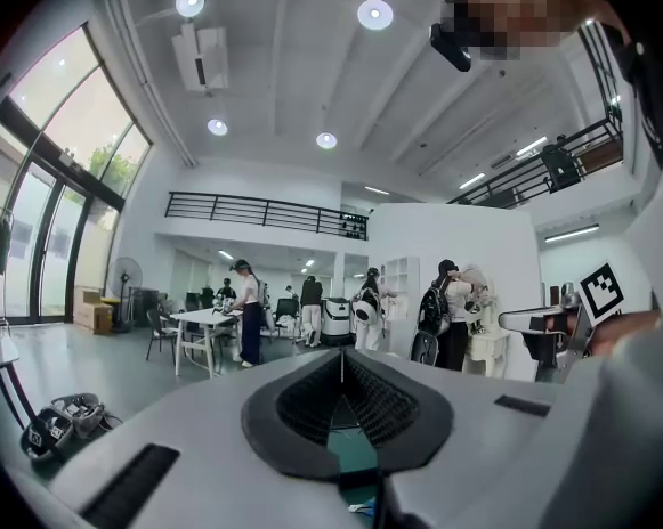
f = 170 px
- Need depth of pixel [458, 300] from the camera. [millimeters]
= 1349
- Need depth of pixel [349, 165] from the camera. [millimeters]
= 5533
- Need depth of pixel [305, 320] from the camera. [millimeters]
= 3529
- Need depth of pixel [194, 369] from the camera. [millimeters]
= 1764
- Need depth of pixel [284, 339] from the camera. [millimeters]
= 3952
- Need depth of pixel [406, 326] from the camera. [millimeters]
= 2647
